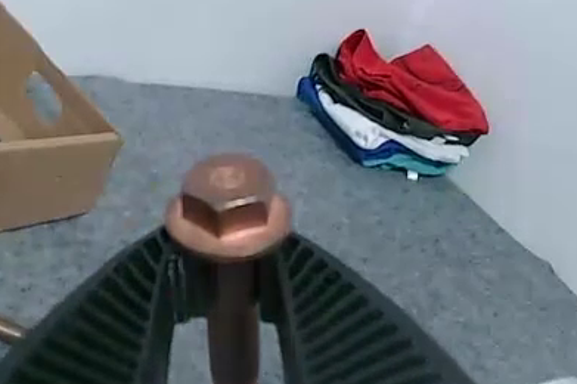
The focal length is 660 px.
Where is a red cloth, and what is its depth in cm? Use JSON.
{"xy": [418, 81], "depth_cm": 79.6}
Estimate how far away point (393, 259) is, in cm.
59.5
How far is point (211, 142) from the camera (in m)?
0.625
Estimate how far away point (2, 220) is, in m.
0.402
